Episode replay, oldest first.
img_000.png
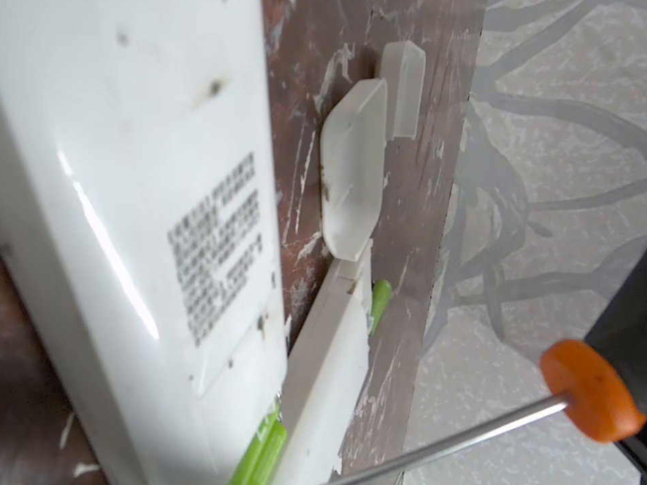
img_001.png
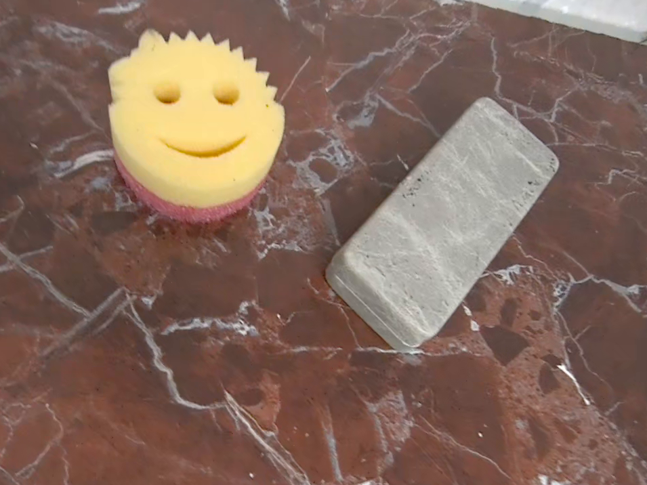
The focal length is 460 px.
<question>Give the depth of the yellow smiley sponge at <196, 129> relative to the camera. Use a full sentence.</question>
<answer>Measured from the camera, the yellow smiley sponge at <196, 129> is 25cm away.</answer>
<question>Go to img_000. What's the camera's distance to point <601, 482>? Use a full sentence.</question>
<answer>In camera coordinates, point <601, 482> has a depth of 65cm.</answer>
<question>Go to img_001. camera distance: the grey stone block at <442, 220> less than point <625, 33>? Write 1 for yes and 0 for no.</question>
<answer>1</answer>
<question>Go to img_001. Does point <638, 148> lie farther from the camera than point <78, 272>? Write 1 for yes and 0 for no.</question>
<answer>1</answer>
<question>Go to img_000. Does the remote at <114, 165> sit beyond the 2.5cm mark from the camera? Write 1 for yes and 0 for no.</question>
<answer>1</answer>
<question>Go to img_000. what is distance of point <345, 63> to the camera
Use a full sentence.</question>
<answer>Looking through the camera, point <345, 63> is about 18cm away.</answer>
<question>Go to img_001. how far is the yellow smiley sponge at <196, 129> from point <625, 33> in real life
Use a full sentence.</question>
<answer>The distance from point <625, 33> to the yellow smiley sponge at <196, 129> is 42cm.</answer>
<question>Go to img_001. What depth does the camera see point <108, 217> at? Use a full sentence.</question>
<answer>The distance between the camera and point <108, 217> comes out to 25cm.</answer>
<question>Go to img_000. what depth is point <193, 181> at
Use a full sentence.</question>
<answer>Point <193, 181> appears at a camera distance of 6cm.</answer>
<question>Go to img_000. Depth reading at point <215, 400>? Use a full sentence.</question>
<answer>Measured from the camera, point <215, 400> is 8cm away.</answer>
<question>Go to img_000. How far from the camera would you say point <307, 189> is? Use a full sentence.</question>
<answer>Along the camera's viewing axis, point <307, 189> is 16cm out.</answer>
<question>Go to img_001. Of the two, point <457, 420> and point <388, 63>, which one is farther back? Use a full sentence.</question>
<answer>Between point <457, 420> and point <388, 63>, the greater distance from the camera belongs to point <388, 63>.</answer>
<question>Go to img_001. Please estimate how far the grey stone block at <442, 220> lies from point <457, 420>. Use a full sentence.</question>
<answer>The estimated distance from point <457, 420> to the grey stone block at <442, 220> is 11cm.</answer>
